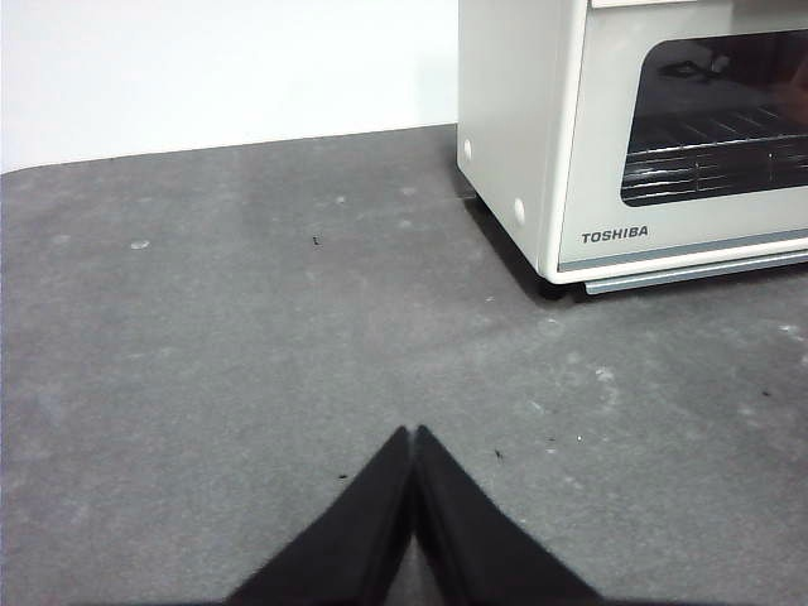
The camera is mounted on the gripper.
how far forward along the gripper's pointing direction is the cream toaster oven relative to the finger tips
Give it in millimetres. 217
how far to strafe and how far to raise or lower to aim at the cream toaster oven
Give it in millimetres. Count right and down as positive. (116, -49)
